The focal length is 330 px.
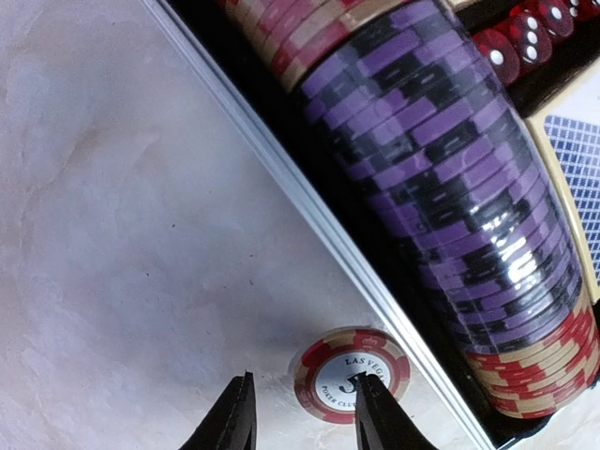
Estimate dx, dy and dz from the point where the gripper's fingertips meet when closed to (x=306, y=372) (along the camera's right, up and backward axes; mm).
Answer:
(0, 2, -8)

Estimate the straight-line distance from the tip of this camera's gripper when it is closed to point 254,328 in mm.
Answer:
25

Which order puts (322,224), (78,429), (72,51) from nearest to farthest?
1. (322,224)
2. (72,51)
3. (78,429)

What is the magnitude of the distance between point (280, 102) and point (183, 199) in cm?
4.7

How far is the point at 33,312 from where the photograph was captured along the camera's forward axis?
4.01 inches

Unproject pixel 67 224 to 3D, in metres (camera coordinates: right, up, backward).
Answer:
(-0.081, 0.000, -0.095)

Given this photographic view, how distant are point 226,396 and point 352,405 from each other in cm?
5.1

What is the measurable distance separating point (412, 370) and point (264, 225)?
7.2 cm

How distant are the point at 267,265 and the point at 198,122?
4.7 centimetres

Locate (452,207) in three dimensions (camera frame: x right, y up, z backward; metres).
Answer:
(0.026, 0.003, -0.052)

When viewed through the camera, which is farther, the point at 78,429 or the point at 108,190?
the point at 78,429

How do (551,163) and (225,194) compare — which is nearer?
(551,163)

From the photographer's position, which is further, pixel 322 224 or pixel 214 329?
pixel 214 329

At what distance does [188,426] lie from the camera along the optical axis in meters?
0.11

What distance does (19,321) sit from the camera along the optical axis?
103mm

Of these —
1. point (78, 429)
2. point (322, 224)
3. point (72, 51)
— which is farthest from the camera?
point (78, 429)

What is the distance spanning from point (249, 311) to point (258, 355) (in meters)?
0.02

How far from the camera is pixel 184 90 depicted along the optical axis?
3.46 inches

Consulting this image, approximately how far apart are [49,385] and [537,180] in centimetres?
18.9

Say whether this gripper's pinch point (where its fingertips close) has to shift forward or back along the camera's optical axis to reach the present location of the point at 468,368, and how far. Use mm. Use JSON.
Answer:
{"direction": "back", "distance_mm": 18}

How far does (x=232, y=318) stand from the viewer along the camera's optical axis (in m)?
0.10

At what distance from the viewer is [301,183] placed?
0.06 metres

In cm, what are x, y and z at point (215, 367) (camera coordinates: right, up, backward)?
(-2.9, -4.9, -10.4)

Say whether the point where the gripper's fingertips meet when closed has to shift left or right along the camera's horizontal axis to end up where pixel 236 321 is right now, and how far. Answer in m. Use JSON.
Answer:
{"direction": "left", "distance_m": 0.022}

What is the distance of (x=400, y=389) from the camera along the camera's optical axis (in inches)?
4.12

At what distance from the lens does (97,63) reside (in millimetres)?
85

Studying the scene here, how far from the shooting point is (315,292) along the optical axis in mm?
99
